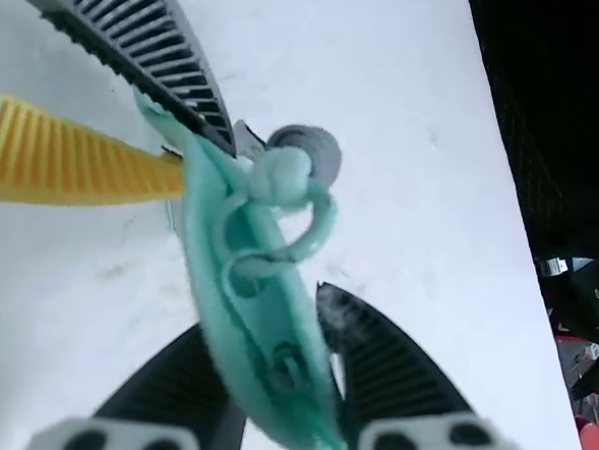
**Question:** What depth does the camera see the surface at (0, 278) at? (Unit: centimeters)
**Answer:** ~24.3cm

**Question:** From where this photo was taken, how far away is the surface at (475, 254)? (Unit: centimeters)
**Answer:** ~44.2cm

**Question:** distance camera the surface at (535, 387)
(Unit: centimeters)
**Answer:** ~47.2cm

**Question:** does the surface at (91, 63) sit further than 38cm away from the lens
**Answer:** no

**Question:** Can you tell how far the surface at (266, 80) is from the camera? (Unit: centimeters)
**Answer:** ~34.0cm

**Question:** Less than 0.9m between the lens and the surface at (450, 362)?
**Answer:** yes

